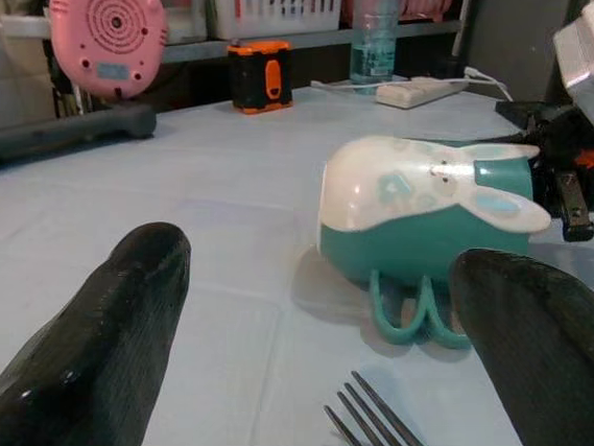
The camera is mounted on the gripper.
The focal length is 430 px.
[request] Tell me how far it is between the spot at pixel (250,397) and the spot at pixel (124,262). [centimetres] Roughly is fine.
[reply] 12 centimetres.
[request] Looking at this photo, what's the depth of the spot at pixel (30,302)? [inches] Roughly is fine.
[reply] 9 inches.
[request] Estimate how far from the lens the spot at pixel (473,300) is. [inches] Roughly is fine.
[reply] 4 inches.
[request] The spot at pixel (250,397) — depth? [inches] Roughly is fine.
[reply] 7 inches.
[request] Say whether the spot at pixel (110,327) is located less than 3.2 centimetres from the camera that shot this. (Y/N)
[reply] N.
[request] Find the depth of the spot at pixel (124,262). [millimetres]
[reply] 75 millimetres.
